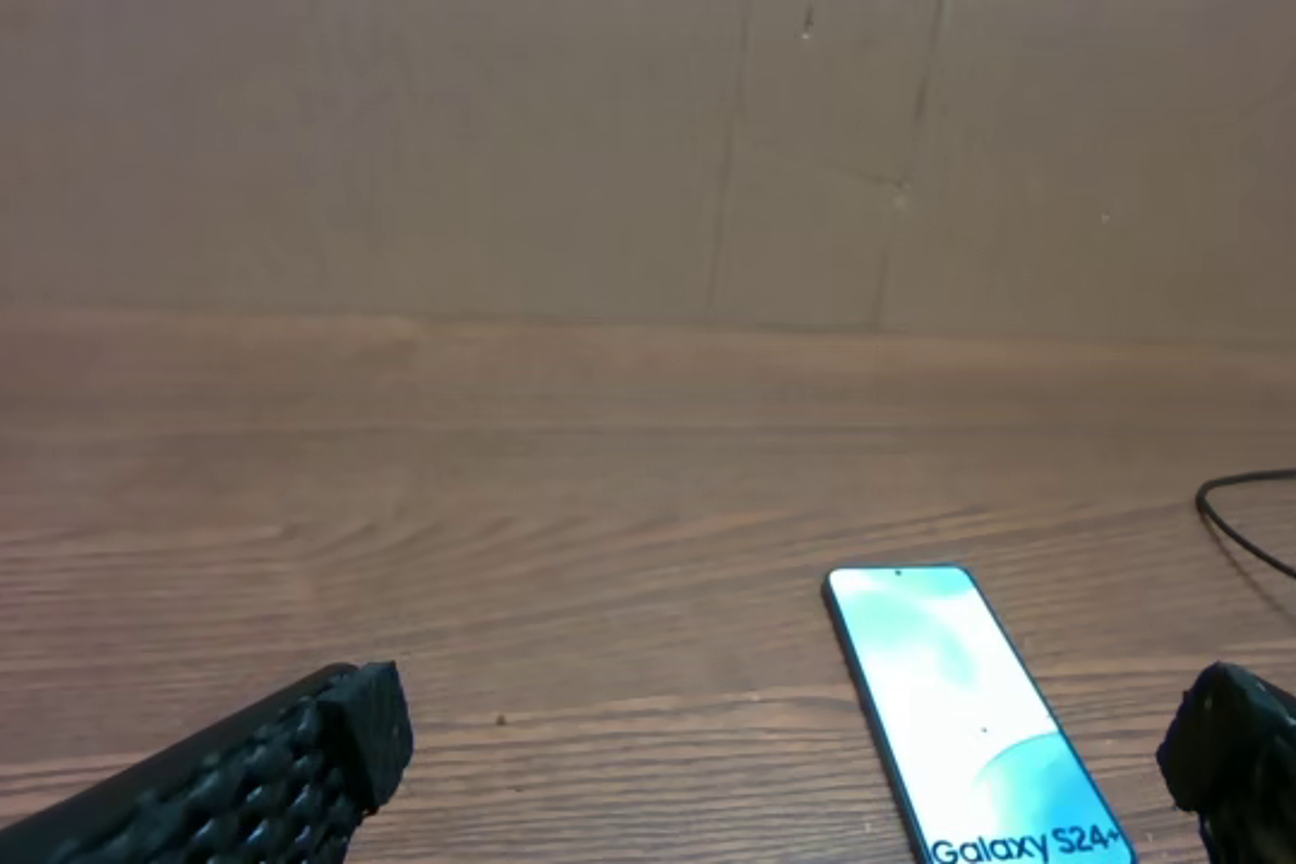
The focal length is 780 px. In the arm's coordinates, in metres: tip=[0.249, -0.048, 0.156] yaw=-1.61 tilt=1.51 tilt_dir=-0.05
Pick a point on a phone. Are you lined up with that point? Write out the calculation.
Phone: at (999, 795)
Spot straight below the gripper: below the picture
Error right in the picture ≈ 0.114 m
Error up in the picture ≈ 0.112 m
Picture right, in the arm's axes = (cos(yaw), sin(yaw)) = (cos(-1.61), sin(-1.61)) = (-0.039, -0.999)
Picture up, in the arm's axes = (-sin(yaw), cos(yaw)) = (0.999, -0.039)
Move = error right × picture right + error up × picture up = 0.114 × (-0.039, -0.999) + 0.112 × (0.999, -0.039) = (0.107, -0.118) m
Target = tip + move = (0.249, -0.048) + (0.107, -0.118) = (0.356, -0.166) m
Length of the move = √(0.107² + (-0.118)²) = 0.159 m
Lined up (within 0.02 m)? 0.159 ≥ 0.02, so no
